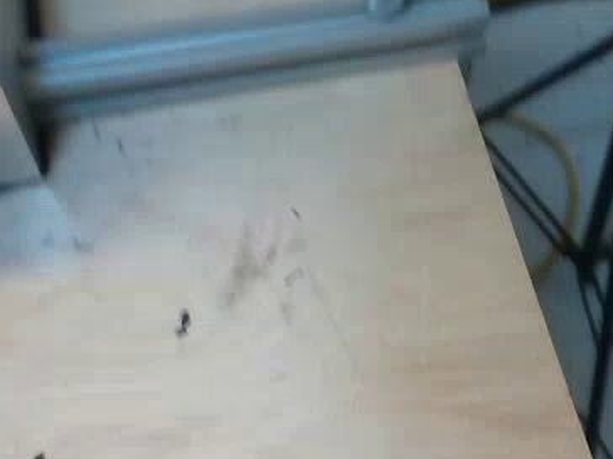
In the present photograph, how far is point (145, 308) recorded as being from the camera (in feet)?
1.568

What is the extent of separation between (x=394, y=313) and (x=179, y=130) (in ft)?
0.509

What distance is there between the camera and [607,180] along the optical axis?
45.92 inches

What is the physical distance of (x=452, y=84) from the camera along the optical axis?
0.546 metres

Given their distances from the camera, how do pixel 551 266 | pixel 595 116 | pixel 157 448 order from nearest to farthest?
pixel 157 448
pixel 551 266
pixel 595 116

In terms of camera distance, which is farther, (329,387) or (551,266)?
(551,266)

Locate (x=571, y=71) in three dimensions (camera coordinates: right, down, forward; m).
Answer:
(0.283, -0.169, 1.097)

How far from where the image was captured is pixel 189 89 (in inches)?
21.44

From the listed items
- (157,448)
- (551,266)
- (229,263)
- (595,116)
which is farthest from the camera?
(595,116)

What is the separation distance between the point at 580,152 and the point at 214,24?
1.063 meters

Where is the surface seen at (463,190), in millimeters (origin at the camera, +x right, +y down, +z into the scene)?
(78, -19, 506)

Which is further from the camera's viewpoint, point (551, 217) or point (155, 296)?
point (551, 217)

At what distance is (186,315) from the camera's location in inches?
18.67

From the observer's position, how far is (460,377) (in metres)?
0.447

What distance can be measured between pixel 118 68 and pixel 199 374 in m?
0.170

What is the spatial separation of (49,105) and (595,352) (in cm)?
94.7

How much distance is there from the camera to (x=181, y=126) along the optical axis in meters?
0.539

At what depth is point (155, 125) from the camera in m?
0.541

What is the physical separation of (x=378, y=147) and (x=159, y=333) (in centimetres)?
14.7

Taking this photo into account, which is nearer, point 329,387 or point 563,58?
point 329,387

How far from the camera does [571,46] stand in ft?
5.339

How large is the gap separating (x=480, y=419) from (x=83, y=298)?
0.191m

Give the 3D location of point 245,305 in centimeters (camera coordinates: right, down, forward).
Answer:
(-2.8, 3.5, 47.6)
